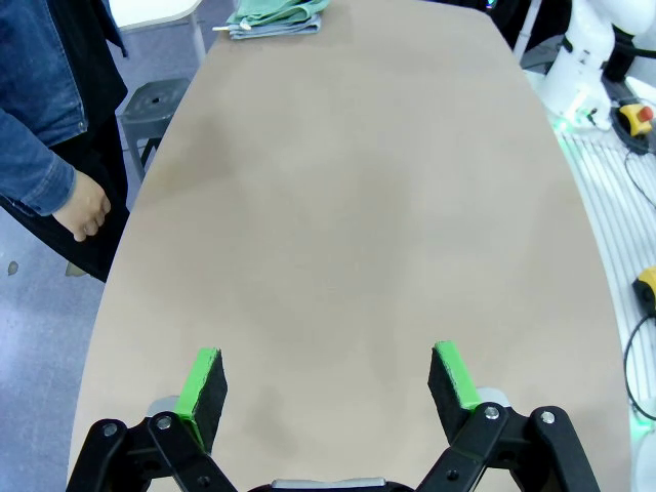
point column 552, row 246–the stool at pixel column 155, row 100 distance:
1394 millimeters
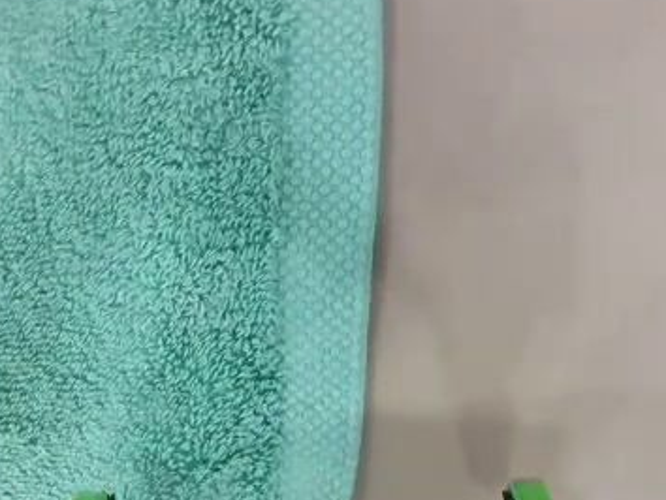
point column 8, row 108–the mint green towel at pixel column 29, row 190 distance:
19 millimeters
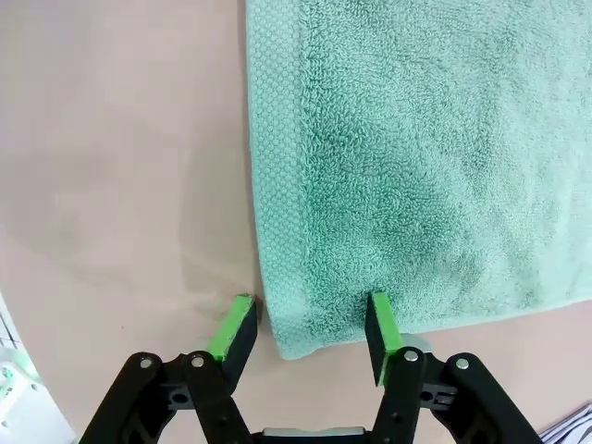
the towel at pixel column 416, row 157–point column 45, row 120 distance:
161 millimeters
